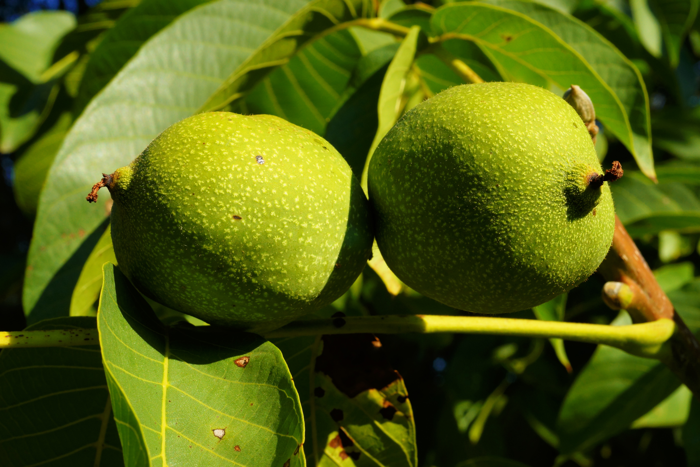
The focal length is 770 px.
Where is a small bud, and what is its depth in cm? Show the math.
Location: (582, 108)
Edge pixels: (571, 85), (597, 134)
Size in pixels = √((597 - 571)² + (134 - 85)²) = 55 px
Physical size ≈ 1.2 cm
Depth = focal length · physical size / size in pixels = 770 · 1.2 / 55 = 16.8 cm
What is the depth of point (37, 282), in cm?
18.3
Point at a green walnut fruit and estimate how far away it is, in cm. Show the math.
Location: (239, 221)
Edge pixels: (88, 198), (371, 236)
Size in pixels = √((371 - 88)² + (236 - 198)²) = 286 px
Physical size ≈ 5.1 cm
Depth = focal length · physical size / size in pixels = 770 · 5.1 / 286 = 13.7 cm
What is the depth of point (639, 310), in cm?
17.0
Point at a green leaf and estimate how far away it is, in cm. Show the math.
Location: (393, 92)
Edge pixels: (362, 187), (414, 26)
Size in pixels = √((414 - 362)² + (187 - 26)²) = 169 px
Physical size ≈ 3.8 cm
Depth = focal length · physical size / size in pixels = 770 · 3.8 / 169 = 17.3 cm
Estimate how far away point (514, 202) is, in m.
0.134
